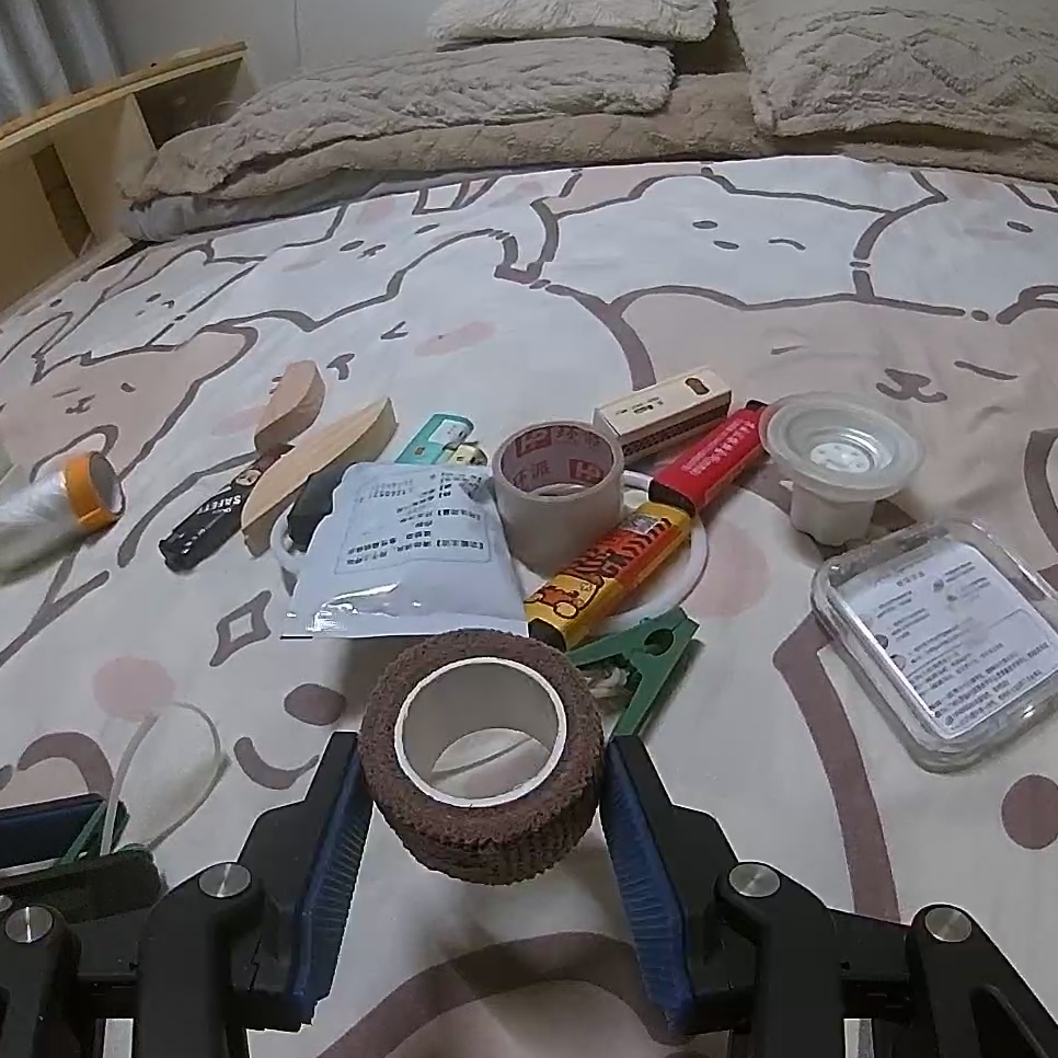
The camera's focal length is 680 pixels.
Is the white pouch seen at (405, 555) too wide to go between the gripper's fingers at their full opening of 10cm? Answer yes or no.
No
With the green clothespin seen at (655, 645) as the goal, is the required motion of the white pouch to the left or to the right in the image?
right
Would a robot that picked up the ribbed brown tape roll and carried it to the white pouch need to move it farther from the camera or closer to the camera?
farther
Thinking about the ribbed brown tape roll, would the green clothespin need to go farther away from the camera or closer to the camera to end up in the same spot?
closer
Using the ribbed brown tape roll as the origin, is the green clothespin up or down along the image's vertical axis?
up
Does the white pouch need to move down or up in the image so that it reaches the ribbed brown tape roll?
down
